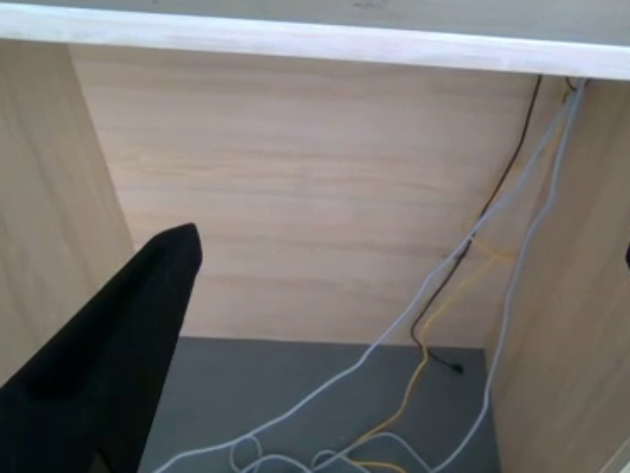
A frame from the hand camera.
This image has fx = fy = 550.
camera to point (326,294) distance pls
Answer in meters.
1.224 m
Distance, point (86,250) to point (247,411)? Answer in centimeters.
50.3 cm
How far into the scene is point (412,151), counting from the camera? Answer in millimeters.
956 mm
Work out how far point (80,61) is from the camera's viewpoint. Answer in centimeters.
90.6 cm
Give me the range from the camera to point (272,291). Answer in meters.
1.235 m
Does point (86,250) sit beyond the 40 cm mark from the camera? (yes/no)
Yes
